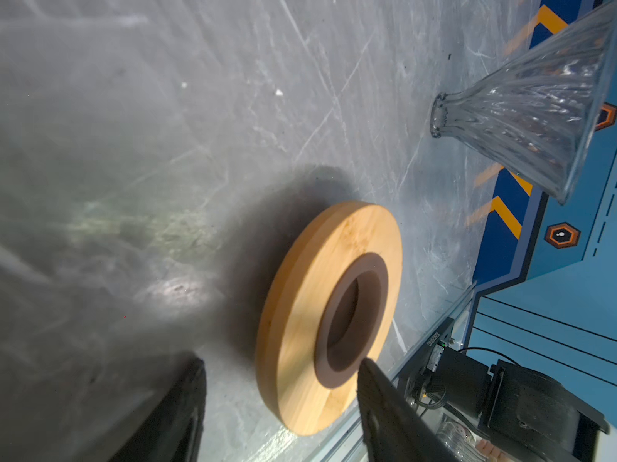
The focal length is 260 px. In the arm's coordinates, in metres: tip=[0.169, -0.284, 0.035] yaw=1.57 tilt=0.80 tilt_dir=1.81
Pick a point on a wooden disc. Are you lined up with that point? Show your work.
Wooden disc: at (353, 230)
Going straight down, the gripper lands at: (281, 375)
Gap right in the image ≈ 0.036 m
Gap up in the image ≈ 0.045 m
Image right, in the arm's axes = (cos(yaw), sin(yaw)) = (cos(1.57), sin(1.57)) = (0.001, 1.000)
Image up, in the arm's axes = (-sin(yaw), cos(yaw)) = (-1.000, 0.001)
Move = gap right × image right + gap up × image up = 0.036 × (0.001, 1.000) + 0.045 × (-1.000, 0.001) = (-0.045, 0.036) m
Target = tip + move = (0.169, -0.284) + (-0.045, 0.036) = (0.124, -0.248) m
Distance to move = √((-0.045)² + 0.036²) = 0.058 m
Lined up (within 0.02 m)? 0.058 ≥ 0.02, so no
